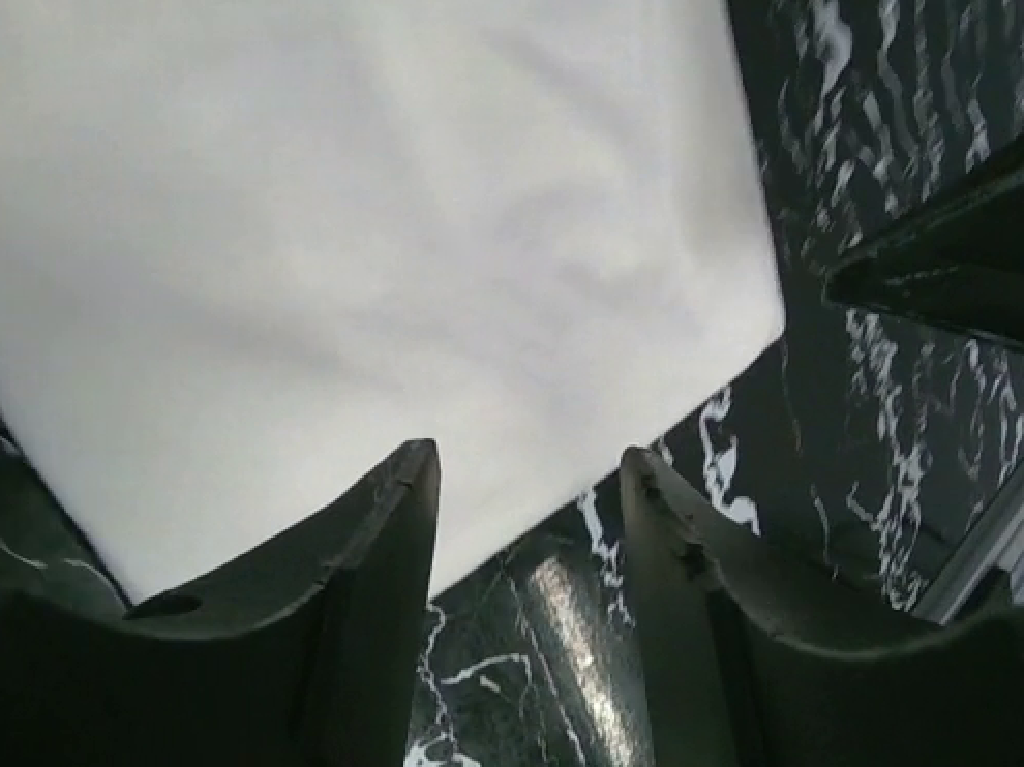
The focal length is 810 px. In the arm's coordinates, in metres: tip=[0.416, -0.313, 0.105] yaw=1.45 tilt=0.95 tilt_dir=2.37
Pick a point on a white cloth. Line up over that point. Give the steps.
White cloth: at (284, 168)
Where the gripper would land: (297, 386)
Offset right in the image ≈ -0.001 m
Offset up in the image ≈ 0.059 m
Image right, in the arm's axes = (cos(yaw), sin(yaw)) = (cos(1.45), sin(1.45)) = (0.121, 0.993)
Image up, in the arm's axes = (-sin(yaw), cos(yaw)) = (-0.993, 0.121)
Move = offset right × image right + offset up × image up = -0.001 × (0.121, 0.993) + 0.059 × (-0.993, 0.121) = (-0.059, 0.006) m
Target = tip + move = (0.416, -0.313) + (-0.059, 0.006) = (0.357, -0.307) m
Distance to move = √((-0.059)² + 0.006²) = 0.059 m
Lined up already (within 0.02 m)? 0.059 ≥ 0.02, so no
